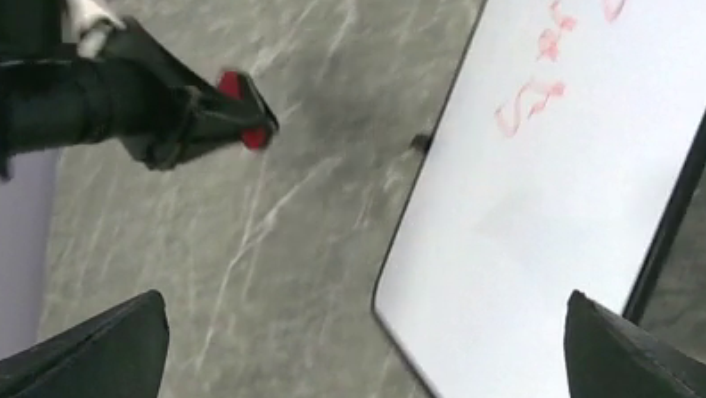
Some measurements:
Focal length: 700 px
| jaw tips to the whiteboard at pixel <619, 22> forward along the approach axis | 189 mm |
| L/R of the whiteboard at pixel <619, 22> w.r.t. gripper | Right |
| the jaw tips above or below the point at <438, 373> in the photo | Above |
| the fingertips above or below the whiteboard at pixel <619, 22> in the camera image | Below |
